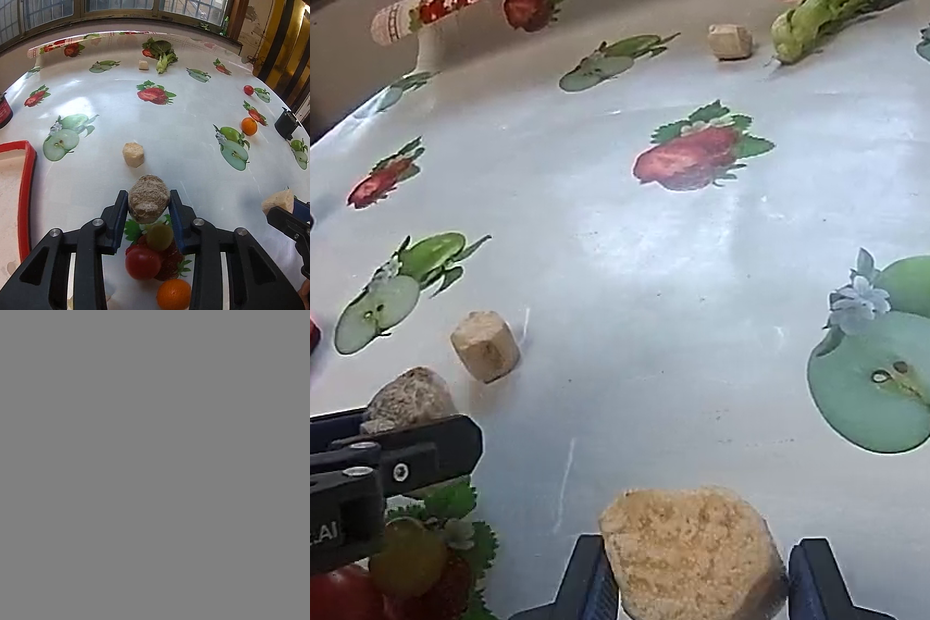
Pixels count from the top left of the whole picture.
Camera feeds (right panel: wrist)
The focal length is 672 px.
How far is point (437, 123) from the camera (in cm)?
49.8
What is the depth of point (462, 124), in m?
0.47
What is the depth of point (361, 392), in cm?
28.8
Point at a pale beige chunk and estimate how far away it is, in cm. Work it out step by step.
Pixel: (693, 571)
Endpoints: (618, 589), (775, 540)
Size in pixels = √((775 − 618)² + (589 − 540)²) = 164 px
Actual size ≈ 2.7 cm
Distance = focal length × actual size ÷ size in pixels = 672 × 2.7 ÷ 164 = 11.1 cm
